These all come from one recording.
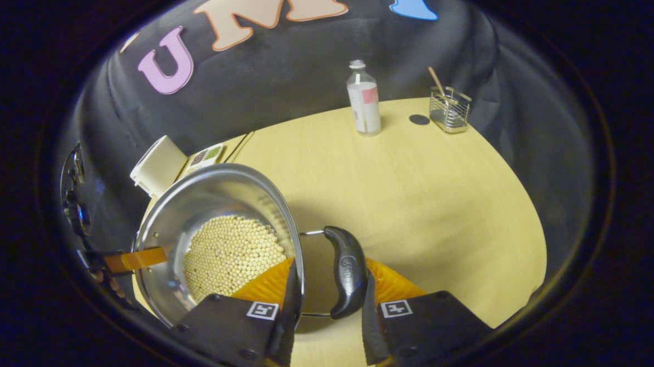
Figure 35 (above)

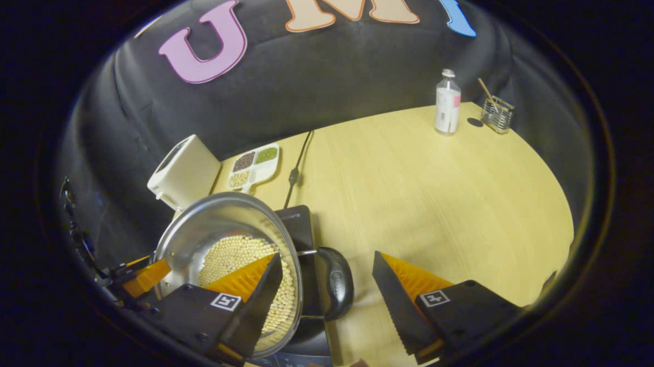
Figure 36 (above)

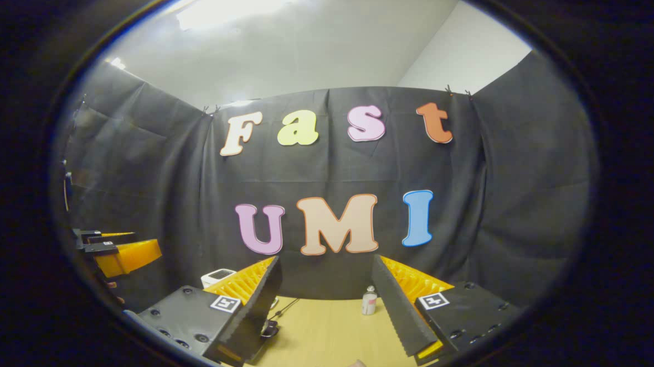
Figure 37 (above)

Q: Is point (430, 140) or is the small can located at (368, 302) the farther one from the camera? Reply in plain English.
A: Between point (430, 140) and the small can located at (368, 302), the object deeper in the scene is point (430, 140).
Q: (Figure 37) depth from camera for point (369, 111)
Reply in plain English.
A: Point (369, 111) lies at roughly 86 centimeters from the camera.
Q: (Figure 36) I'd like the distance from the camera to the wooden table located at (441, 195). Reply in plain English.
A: Measured from the camera, the wooden table located at (441, 195) is 27 centimeters away.
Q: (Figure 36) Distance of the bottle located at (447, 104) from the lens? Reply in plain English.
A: The bottle located at (447, 104) appears at a camera distance of 29 centimeters.
